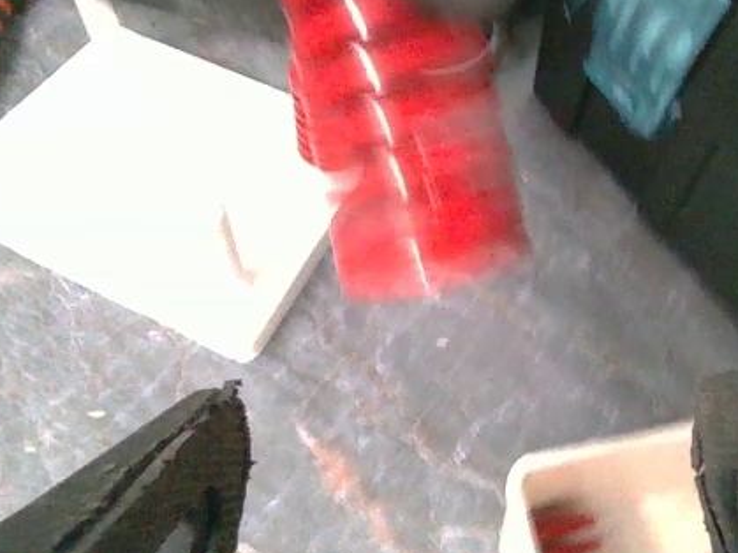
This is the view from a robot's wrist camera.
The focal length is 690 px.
Operator: Robot, how far are your fingertips from the white peg plate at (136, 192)? A rough figure will do.
Robot: Roughly 24 cm.
